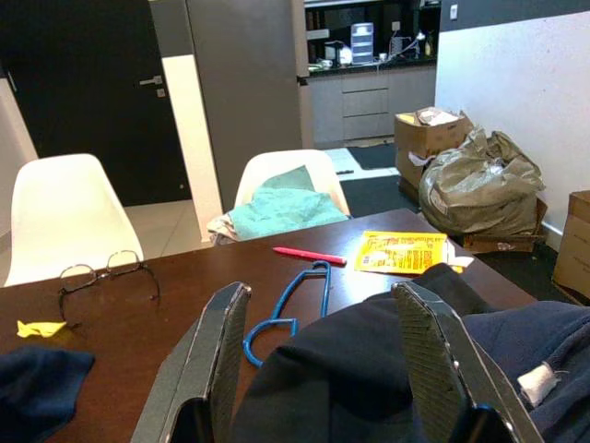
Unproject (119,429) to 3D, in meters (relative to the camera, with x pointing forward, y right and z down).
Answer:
(0.370, -0.174, 0.205)

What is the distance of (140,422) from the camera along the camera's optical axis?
0.064m

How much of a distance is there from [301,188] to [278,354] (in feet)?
2.510

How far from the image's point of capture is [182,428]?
65mm

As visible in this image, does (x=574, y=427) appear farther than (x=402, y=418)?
No

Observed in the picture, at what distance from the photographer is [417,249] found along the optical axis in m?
0.594

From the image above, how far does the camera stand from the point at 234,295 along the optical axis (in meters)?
0.099

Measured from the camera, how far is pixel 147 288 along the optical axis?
1.932 ft

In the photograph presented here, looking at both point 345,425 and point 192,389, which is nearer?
point 192,389

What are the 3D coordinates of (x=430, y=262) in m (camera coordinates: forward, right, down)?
(0.555, 0.198, 0.061)

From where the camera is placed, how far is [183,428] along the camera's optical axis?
65mm

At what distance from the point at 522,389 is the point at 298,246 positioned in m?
0.447

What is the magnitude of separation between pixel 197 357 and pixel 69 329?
53.9cm

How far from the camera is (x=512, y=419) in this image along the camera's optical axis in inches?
2.52

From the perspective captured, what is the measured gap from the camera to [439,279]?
1.527 feet

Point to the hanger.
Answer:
(278, 321)

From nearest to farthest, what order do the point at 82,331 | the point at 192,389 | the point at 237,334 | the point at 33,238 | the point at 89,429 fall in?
1. the point at 192,389
2. the point at 237,334
3. the point at 89,429
4. the point at 82,331
5. the point at 33,238

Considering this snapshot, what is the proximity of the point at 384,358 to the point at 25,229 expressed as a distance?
1.192 m
